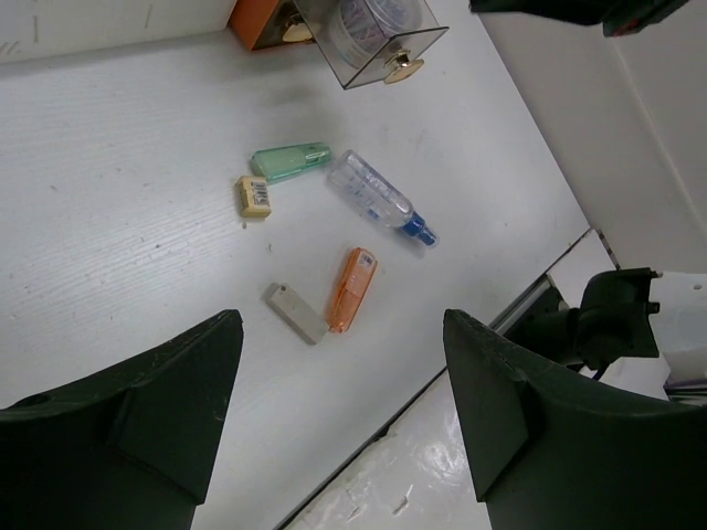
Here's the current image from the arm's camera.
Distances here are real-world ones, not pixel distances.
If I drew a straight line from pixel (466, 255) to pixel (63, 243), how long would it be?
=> 39.7 centimetres.
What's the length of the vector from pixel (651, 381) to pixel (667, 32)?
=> 50.9 centimetres.
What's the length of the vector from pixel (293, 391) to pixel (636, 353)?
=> 33.1 centimetres.
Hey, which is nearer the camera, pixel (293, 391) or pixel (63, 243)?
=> Pixel (63, 243).
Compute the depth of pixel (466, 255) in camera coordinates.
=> 51.1 centimetres.
